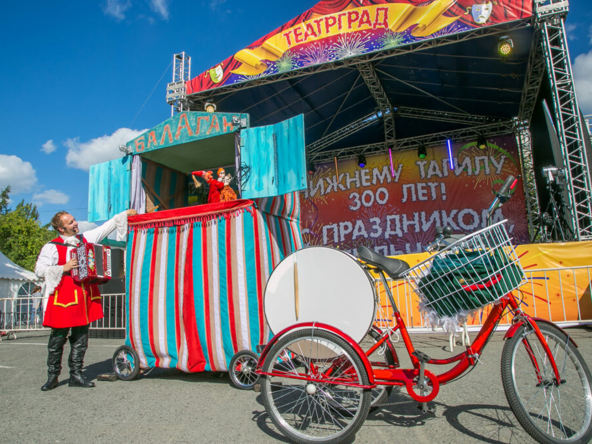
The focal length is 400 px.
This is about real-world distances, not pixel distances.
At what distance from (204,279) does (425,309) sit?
2334 millimetres

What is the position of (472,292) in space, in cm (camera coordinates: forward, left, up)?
(214, -93, -37)

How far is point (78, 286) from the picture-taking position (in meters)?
3.76

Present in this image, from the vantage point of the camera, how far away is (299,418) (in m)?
2.58

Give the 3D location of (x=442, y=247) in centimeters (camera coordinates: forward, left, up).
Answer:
(233, -85, -15)

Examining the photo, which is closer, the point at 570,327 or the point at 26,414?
the point at 26,414

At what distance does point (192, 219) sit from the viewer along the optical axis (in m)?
4.09

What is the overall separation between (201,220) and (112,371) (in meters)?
2.19

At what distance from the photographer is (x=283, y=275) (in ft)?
8.82

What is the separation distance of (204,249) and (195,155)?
2.08 meters

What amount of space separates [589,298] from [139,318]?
6.47 m

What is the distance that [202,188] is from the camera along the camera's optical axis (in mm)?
6519

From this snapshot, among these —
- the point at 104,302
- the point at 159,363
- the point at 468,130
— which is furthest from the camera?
the point at 468,130

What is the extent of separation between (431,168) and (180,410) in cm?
1176

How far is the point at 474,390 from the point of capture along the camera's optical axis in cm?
320

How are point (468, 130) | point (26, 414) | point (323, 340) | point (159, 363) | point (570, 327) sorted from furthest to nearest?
point (468, 130) > point (570, 327) > point (159, 363) > point (26, 414) > point (323, 340)

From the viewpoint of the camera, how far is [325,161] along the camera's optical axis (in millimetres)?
14355

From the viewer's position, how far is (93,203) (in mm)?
5384

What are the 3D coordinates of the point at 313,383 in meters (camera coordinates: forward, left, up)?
(2.36, -0.10, -0.96)

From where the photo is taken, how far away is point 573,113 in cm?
826

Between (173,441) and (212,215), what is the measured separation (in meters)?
2.16

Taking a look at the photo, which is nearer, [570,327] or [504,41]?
[570,327]

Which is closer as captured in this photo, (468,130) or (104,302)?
(104,302)
